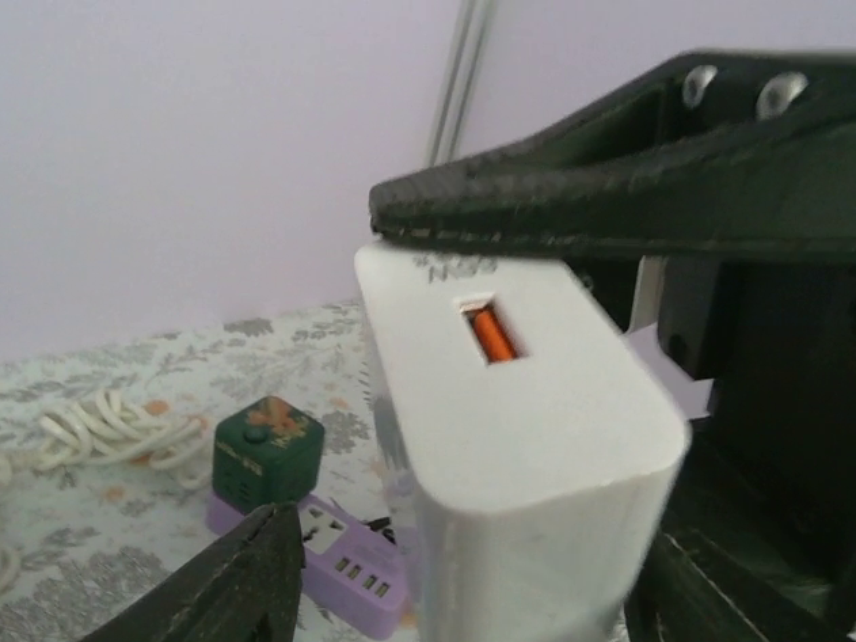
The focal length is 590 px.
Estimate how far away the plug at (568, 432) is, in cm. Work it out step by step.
Actual size ≈ 2.8 cm
Edge pixels: (407, 461), (679, 413)
Size in pixels = √((679 − 407)² + (461 − 413)²) = 276 px
Distance = focal length × actual size ÷ size in pixels = 590 × 2.8 ÷ 276 = 6.0 cm
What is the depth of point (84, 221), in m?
0.503
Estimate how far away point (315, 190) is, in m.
0.662
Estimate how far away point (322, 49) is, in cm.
58.2
